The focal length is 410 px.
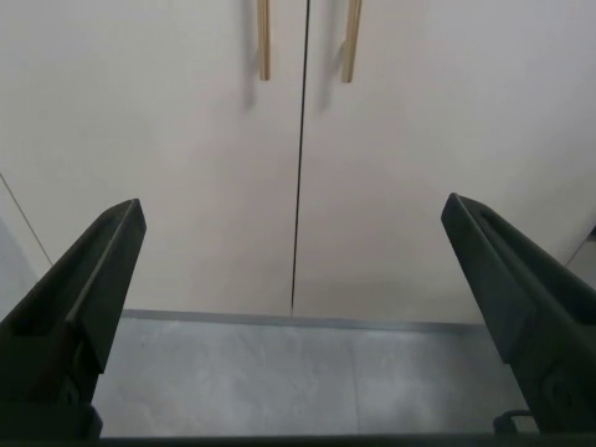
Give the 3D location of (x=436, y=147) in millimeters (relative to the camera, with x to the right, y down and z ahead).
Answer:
(166, -92, 498)

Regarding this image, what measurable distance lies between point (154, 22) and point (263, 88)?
0.13m

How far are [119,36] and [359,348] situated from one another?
720mm

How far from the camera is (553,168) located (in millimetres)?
524

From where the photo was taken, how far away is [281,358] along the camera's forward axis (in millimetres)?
833

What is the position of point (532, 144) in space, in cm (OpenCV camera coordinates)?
(27.9, -9.4, 49.8)

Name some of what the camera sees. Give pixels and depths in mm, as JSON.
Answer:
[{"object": "cabinet doors", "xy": [404, 185], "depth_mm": 540}]

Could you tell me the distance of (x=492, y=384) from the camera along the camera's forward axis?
0.82m

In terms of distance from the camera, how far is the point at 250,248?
62.3 centimetres

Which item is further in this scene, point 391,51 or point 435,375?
point 435,375

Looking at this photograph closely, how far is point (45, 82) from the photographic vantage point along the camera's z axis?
41.7cm

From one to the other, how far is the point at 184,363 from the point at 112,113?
0.55m

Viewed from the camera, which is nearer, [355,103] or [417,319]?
[355,103]

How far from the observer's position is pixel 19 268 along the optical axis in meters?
0.60

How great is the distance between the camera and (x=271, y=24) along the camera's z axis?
38.9 cm

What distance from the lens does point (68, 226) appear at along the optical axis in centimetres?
57.5

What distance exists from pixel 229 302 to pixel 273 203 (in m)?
0.26

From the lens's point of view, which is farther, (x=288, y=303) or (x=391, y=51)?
(x=288, y=303)
